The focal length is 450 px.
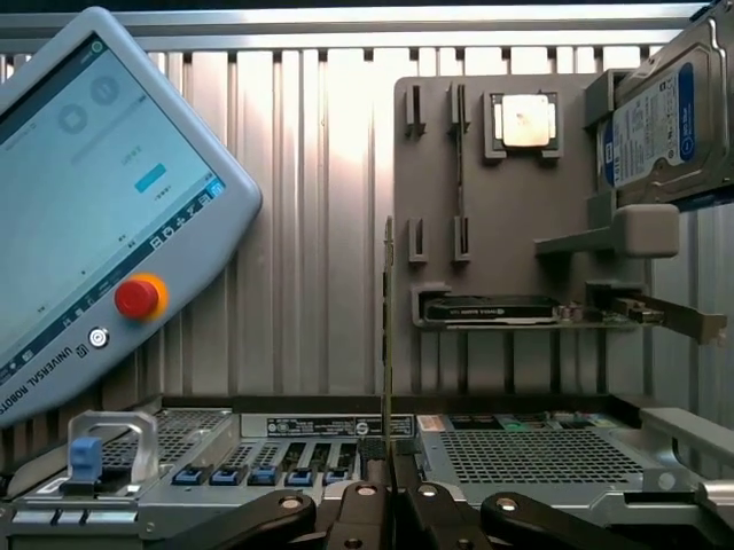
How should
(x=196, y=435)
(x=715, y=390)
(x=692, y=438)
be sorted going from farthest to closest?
(x=715, y=390) → (x=196, y=435) → (x=692, y=438)

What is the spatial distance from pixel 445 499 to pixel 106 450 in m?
0.269

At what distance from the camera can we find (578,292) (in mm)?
377

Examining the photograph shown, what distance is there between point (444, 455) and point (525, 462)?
4.9 cm

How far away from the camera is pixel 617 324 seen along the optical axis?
30.0 cm

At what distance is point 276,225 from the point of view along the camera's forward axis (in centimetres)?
39.0

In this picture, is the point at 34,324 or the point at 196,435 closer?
the point at 196,435

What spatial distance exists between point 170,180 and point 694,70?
0.360m

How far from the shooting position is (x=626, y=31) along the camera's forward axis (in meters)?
0.386

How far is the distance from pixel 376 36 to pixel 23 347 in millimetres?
395

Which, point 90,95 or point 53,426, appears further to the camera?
point 53,426

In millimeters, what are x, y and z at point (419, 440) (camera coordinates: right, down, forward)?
(38, 116, 326)

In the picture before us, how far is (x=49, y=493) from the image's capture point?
231 millimetres

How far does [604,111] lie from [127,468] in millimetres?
411

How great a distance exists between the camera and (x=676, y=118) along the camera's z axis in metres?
0.274

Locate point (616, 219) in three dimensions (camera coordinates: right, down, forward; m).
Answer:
(0.141, -0.034, 0.253)

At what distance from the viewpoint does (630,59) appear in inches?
15.17

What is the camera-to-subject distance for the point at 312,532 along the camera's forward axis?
3.78 inches

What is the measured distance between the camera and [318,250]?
0.389m

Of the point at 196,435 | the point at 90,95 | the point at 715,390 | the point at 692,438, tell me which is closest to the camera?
the point at 692,438

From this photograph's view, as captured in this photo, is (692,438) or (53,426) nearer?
(692,438)

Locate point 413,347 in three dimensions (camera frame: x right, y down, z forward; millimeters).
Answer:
(40, 58, 387)

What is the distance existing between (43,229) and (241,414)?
0.221 m
